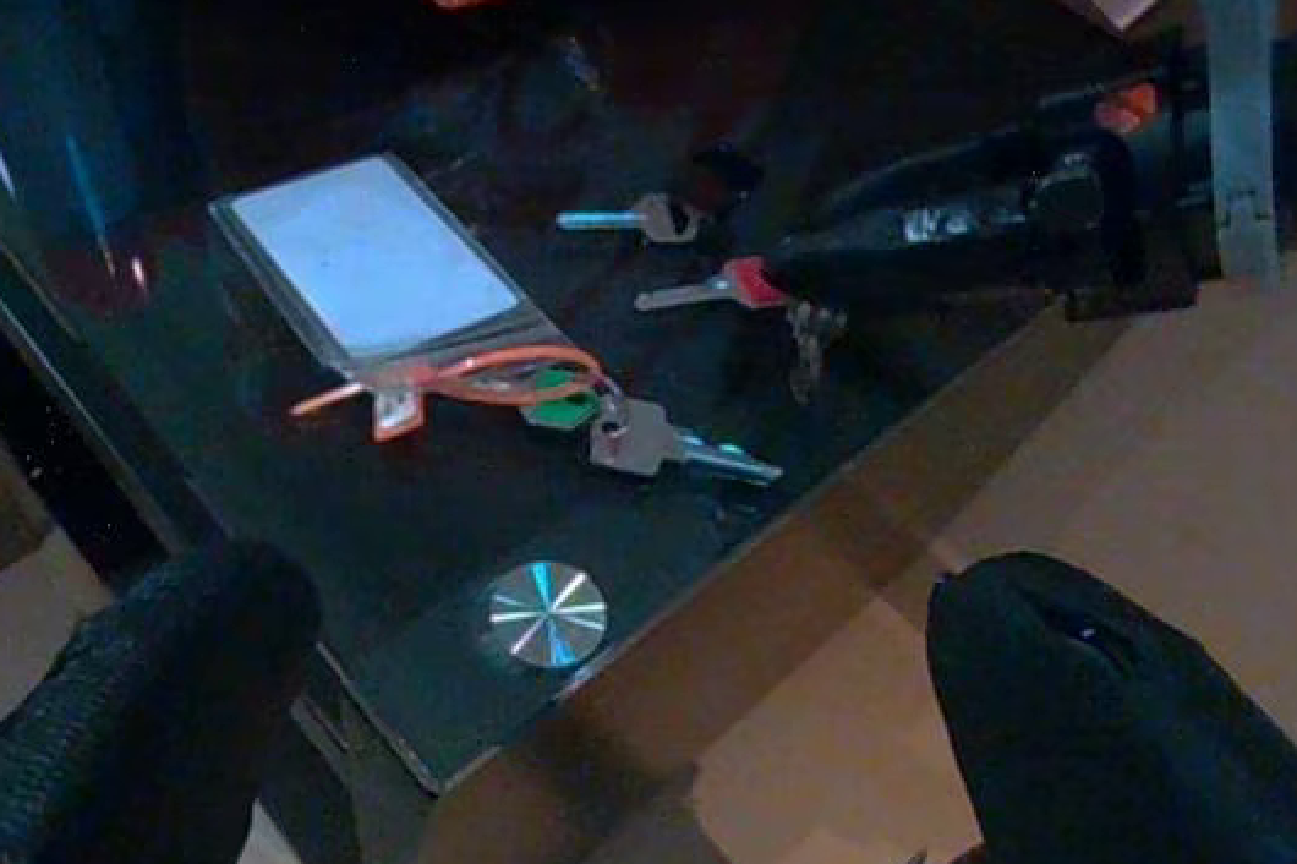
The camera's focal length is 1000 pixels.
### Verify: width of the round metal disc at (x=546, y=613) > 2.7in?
No.

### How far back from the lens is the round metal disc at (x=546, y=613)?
26.1cm.

